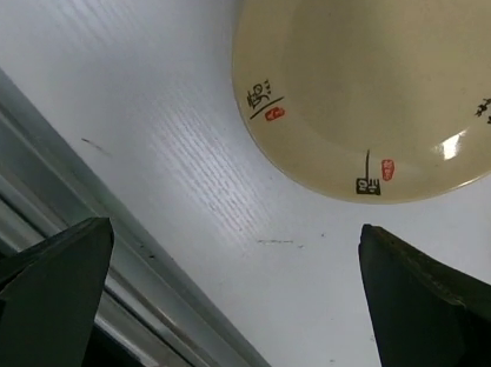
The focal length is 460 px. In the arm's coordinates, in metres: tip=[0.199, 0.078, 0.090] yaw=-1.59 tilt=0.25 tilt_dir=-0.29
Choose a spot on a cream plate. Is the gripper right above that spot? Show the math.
Cream plate: at (419, 28)
Going straight down, the gripper lands at: (226, 105)
Offset right in the image ≈ 0.082 m
Offset up in the image ≈ 0.038 m
Image right, in the arm's axes = (cos(yaw), sin(yaw)) = (cos(-1.59), sin(-1.59)) = (-0.019, -1.000)
Image up, in the arm's axes = (-sin(yaw), cos(yaw)) = (1.000, -0.019)
Move = offset right · image right + offset up · image up = 0.082 · (-0.019, -1.000) + 0.038 · (1.000, -0.019) = (0.036, -0.083) m
New position = tip + move = (0.199, 0.078) + (0.036, -0.083) = (0.235, -0.005) m
Length of the move = √(0.036² + (-0.083)²) = 0.090 m
Lined up (within 0.02 m)? 0.090 ≥ 0.02, so no
